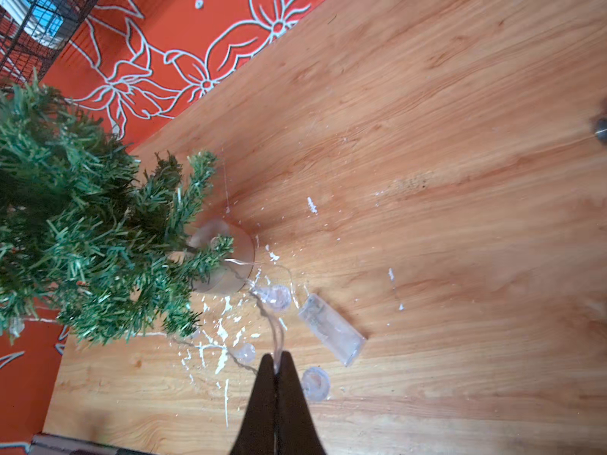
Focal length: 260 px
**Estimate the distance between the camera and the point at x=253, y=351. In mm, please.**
347 millimetres.

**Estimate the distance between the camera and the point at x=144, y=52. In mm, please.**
571 millimetres.

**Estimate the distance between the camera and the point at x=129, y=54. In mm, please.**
571 millimetres.

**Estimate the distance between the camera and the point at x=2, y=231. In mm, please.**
160 millimetres.

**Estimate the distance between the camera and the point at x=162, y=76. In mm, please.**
628 millimetres.

